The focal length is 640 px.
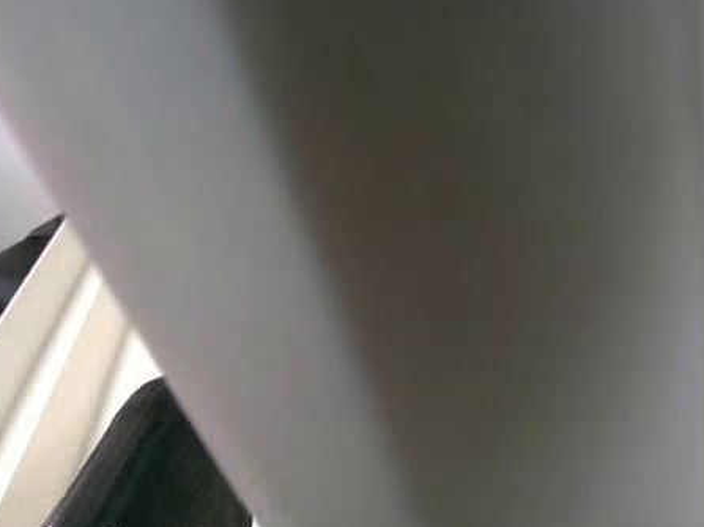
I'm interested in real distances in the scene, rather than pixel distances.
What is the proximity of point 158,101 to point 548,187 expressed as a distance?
0.03 metres

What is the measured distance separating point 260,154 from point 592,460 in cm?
3.6

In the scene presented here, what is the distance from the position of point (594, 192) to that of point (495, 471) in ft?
0.08

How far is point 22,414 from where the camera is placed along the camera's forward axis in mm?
293

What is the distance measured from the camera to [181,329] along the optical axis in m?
0.05

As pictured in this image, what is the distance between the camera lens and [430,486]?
0.168ft

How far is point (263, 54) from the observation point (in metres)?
0.04

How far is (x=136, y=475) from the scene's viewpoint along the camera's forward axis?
6.6 cm

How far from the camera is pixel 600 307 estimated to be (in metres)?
0.04

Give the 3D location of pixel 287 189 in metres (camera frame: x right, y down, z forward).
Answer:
(-0.004, -0.005, 0.042)

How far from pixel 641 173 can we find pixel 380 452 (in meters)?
0.03

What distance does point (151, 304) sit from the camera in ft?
0.16

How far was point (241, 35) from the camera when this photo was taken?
1.54 inches

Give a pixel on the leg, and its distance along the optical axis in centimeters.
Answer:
(471, 280), 4.4 centimeters

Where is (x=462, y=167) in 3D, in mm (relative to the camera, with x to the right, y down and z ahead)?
(7, -6, 42)
